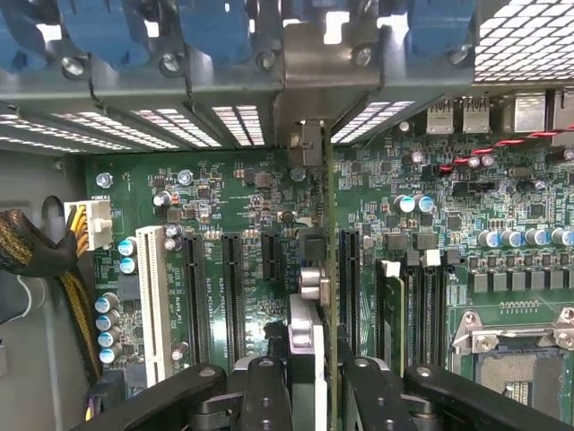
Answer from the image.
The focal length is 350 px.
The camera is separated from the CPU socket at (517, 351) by 19.4 cm.
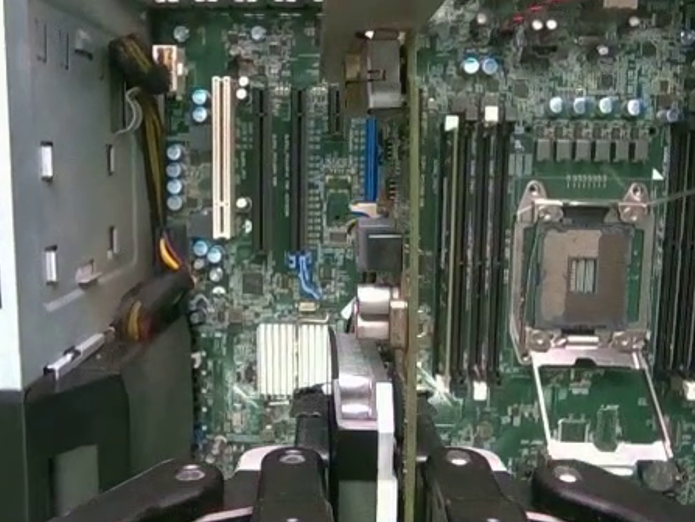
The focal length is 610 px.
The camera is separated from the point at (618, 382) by 35.5 cm.
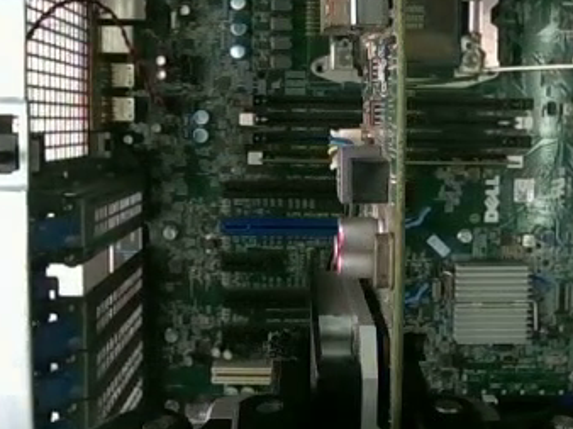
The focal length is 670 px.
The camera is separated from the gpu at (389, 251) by 13.4 cm.
